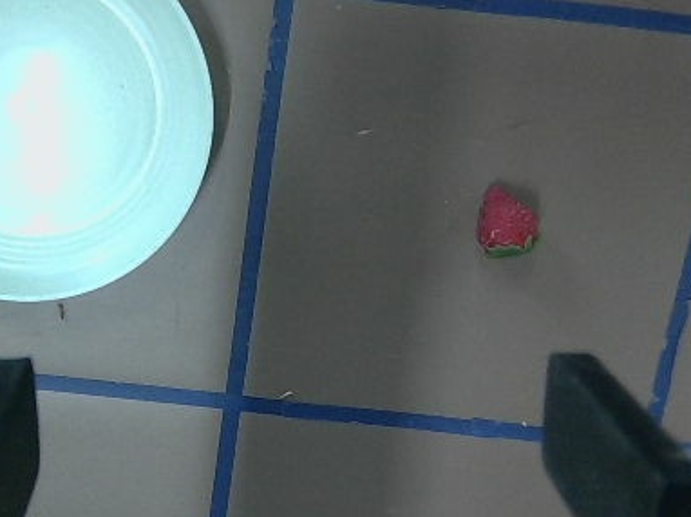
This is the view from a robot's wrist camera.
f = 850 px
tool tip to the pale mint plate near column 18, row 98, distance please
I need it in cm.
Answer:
About 31.7 cm from the pale mint plate near column 18, row 98.
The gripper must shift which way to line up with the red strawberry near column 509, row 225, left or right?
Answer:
Right, judging by the image.
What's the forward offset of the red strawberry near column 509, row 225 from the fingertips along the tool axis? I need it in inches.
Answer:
Approximately 10.7 in.
